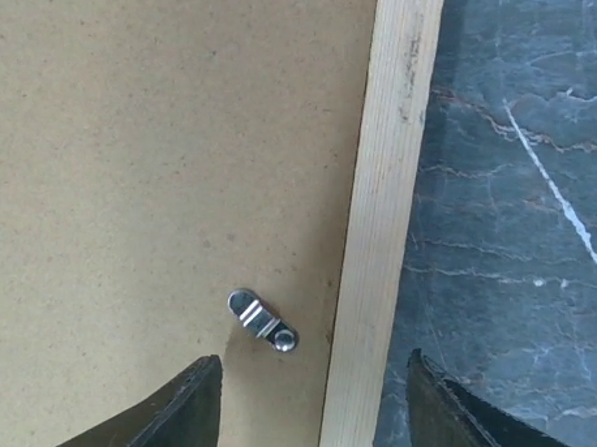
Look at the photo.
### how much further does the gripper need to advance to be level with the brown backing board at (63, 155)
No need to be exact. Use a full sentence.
The axial distance from the jaws to the brown backing board at (63, 155) is 5 cm.

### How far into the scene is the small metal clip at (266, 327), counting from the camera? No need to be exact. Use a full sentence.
Relative to the camera, the small metal clip at (266, 327) sits at a depth of 16 cm.

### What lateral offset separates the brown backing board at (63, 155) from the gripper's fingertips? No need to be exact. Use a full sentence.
The left/right displacement of the brown backing board at (63, 155) relative to the tool tip is 7 cm left.

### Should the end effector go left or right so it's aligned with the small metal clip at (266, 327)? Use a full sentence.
The small metal clip at (266, 327) is positioned to the gripper's left.

